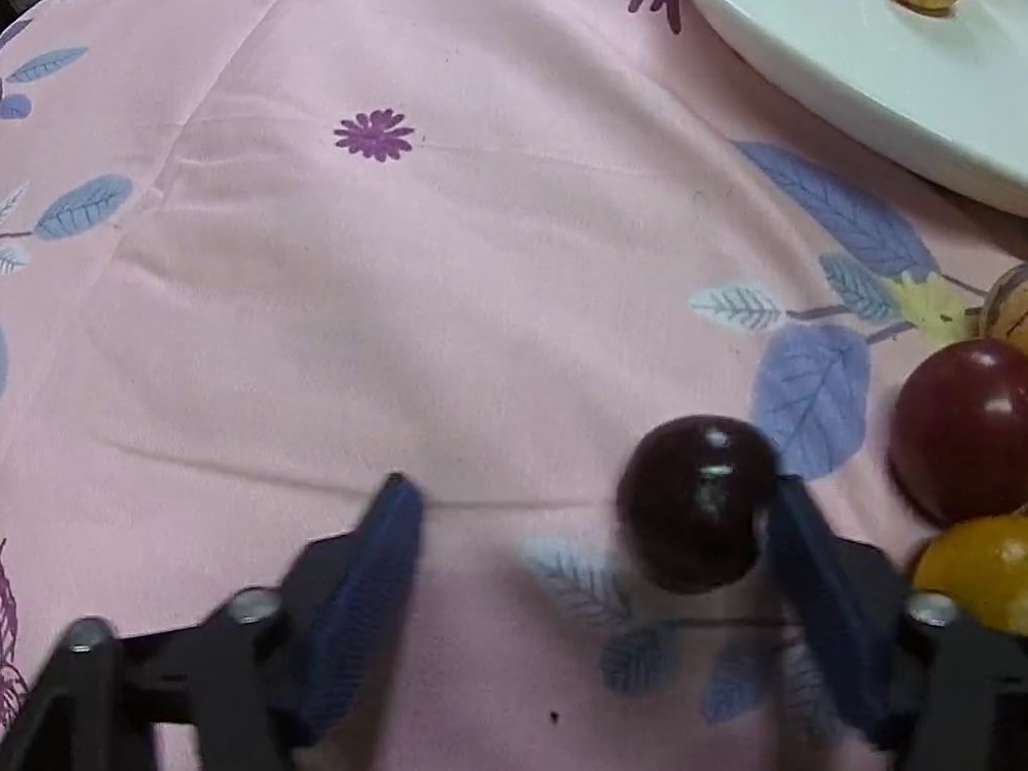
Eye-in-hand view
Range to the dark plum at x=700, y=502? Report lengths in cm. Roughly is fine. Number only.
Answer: 10
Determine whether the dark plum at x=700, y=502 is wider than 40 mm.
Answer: no
